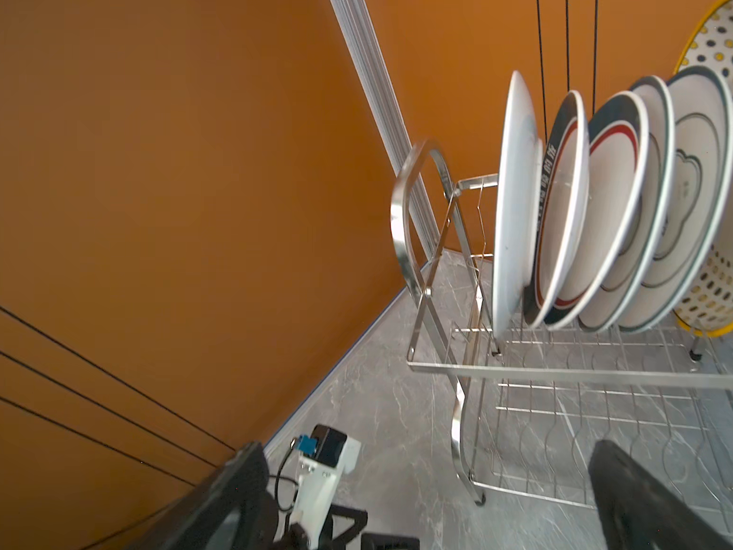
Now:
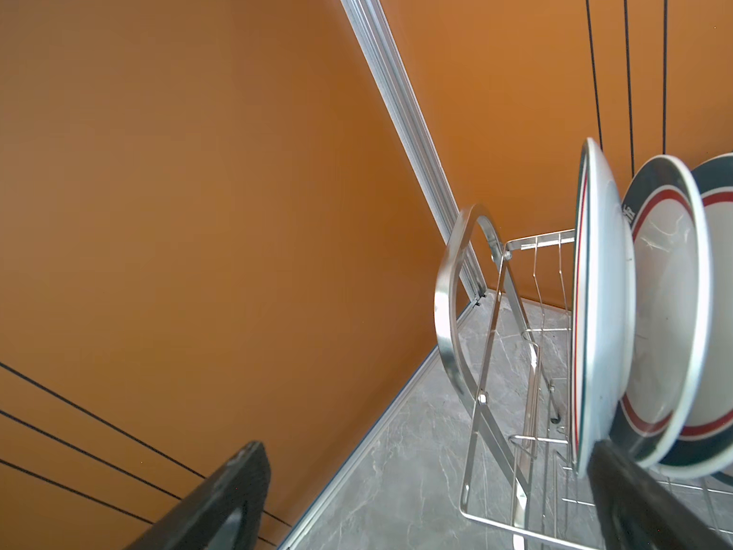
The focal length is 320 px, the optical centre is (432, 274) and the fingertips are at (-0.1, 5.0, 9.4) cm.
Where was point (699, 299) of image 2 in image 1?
[571, 199]
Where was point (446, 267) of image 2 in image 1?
[399, 184]
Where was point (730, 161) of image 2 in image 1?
[616, 101]
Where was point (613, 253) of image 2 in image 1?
[523, 164]
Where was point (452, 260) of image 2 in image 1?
[405, 178]
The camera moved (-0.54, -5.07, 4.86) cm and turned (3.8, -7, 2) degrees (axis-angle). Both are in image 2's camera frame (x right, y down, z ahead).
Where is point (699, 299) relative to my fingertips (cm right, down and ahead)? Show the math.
Match in image 1: (571, 199)
Lens distortion: small, but non-square pixels can throw off triangulation
Estimated depth ≈ 13.1 cm
Right of the camera = (x - centre x) · depth / focal length = (699 - 432) · 13.1 / 320 = 10.9 cm
Down from the camera = (y - centre y) · depth / focal length = (299 - 274) · 13.1 / 320 = 1.0 cm
From the fingertips = (right, down, depth) - fingertips = (10.9, 1.0, 13.1) - (-0.1, 5.0, 9.4) = (11.0, -4.0, 3.7) cm
Between the fingers? no
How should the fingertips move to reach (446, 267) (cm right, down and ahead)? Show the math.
Match in image 1: (399, 184)
Lens distortion: small, but non-square pixels can throw off triangulation
Estimated depth ≈ 23.1 cm
Right of the camera = (x - centre x) · depth / focal length = (446 - 432) · 23.1 / 320 = 1.0 cm
Down from the camera = (y - centre y) · depth / focal length = (267 - 274) · 23.1 / 320 = -0.5 cm
From the fingertips = (right, down, depth) - fingertips = (1.0, -0.5, 23.1) - (-0.1, 5.0, 9.4) = (1.1, -5.5, 13.7) cm
Between the fingers? no
